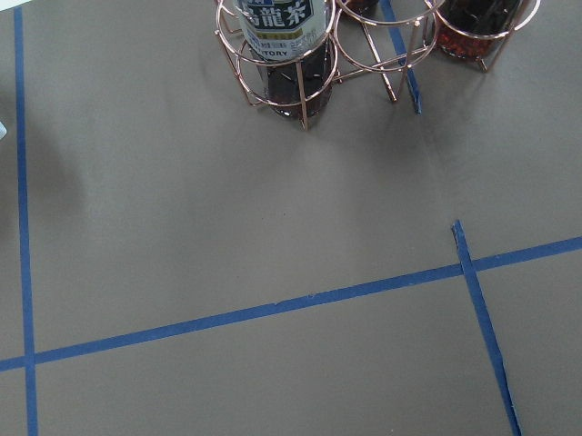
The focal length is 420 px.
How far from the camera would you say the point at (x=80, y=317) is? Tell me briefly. That's 39.2 centimetres.
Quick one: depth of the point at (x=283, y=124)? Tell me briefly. Looks like 41.0 centimetres.
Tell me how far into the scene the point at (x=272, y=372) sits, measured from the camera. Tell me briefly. 35.8 centimetres from the camera.
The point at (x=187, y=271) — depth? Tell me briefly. Depth: 38.9 centimetres.
